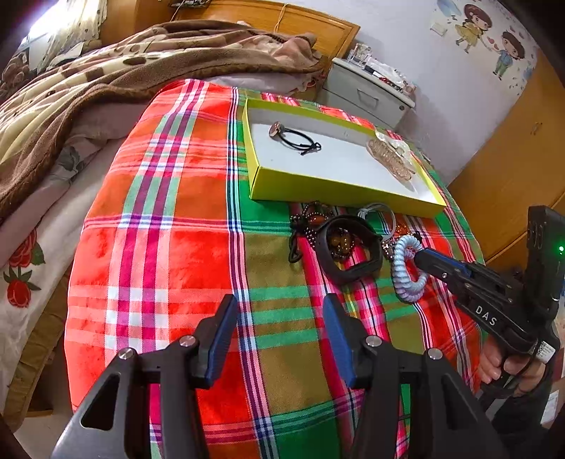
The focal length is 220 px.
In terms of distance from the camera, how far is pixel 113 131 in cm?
27.3

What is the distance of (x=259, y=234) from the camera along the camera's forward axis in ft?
0.535

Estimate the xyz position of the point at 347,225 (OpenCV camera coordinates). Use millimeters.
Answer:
(57, -15, 175)

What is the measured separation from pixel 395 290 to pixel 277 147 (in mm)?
196

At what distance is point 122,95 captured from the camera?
9.24 inches

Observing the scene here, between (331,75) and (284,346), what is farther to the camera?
(331,75)

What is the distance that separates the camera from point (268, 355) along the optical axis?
0.391 feet

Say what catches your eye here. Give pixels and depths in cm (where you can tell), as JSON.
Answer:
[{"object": "yellow-green tray", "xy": [339, 192], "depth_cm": 18.7}, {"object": "black hair tie", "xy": [296, 139]}, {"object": "black bracelet", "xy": [349, 252]}, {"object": "wooden cabinet", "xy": [512, 152]}, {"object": "plaid cloth", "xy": [169, 226], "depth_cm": 14.1}]

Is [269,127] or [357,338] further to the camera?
[269,127]

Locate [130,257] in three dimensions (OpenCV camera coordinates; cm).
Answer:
(-9.8, 1.0, 11.9)

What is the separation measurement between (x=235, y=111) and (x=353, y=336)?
29.7 cm

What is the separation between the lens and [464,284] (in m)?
0.122

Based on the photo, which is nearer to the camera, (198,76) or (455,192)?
(198,76)

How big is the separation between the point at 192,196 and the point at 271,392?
0.499 ft

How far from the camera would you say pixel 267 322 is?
13.1 cm

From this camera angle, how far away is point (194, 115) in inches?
8.63

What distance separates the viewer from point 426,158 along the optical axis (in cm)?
103.0

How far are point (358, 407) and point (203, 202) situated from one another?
0.193m
